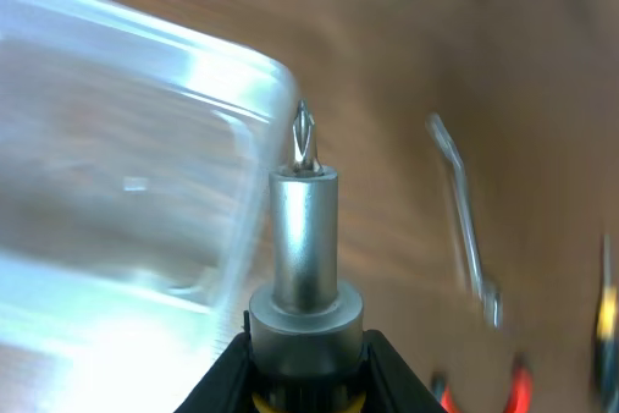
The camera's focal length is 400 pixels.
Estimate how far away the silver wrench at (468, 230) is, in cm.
33.5
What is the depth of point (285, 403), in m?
0.072
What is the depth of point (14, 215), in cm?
30.5
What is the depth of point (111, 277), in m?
0.310
